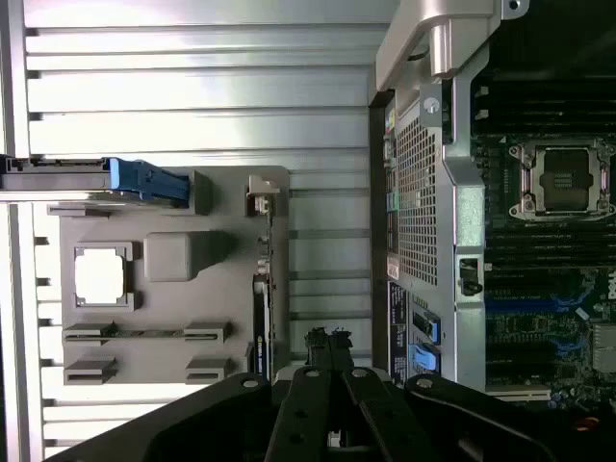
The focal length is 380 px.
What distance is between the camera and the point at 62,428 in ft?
1.22

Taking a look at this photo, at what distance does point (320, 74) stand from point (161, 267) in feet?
0.79

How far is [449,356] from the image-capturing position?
0.21m

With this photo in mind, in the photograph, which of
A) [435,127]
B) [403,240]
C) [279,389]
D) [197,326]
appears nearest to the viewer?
[279,389]

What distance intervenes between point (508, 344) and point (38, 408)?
1.505ft

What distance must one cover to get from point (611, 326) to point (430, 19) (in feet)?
1.06

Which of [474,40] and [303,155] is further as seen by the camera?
[303,155]

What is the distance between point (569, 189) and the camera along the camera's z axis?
13.62 inches

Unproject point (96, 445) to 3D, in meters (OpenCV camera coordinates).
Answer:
(-0.042, 0.042, 0.075)

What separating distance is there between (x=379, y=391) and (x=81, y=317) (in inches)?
13.74

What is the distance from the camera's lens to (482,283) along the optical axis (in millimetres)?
201

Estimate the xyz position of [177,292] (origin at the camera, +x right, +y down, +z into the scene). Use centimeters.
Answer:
(-12.3, 5.4, 36.0)

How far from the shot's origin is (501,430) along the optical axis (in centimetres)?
8.4

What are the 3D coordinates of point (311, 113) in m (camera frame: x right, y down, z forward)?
(0.004, -0.117, 0.361)

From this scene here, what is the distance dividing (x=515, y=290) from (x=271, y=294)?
0.749 feet

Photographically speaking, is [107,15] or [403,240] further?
[107,15]

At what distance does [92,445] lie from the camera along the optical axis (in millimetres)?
75

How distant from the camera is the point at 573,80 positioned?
34.4 cm

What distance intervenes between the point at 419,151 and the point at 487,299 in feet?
0.57

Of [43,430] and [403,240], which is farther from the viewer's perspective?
[43,430]

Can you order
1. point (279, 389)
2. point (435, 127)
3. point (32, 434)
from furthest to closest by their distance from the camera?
1. point (32, 434)
2. point (435, 127)
3. point (279, 389)

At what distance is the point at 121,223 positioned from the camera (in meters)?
0.36

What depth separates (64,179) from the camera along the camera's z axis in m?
0.21
